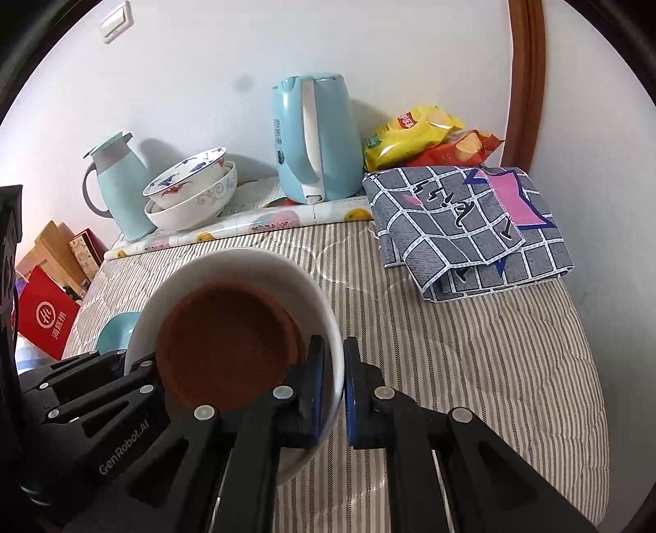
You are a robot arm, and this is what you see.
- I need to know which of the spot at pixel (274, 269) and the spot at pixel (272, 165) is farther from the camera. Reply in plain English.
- Depth comparison of the spot at pixel (274, 269) and the spot at pixel (272, 165): the farther is the spot at pixel (272, 165).
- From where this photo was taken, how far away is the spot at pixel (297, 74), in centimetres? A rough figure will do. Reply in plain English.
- From where the picture was taken, the spot at pixel (297, 74) is about 35 cm away.
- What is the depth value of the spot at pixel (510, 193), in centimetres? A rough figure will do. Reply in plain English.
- The z-distance from the camera to the spot at pixel (510, 193) is 27 cm.
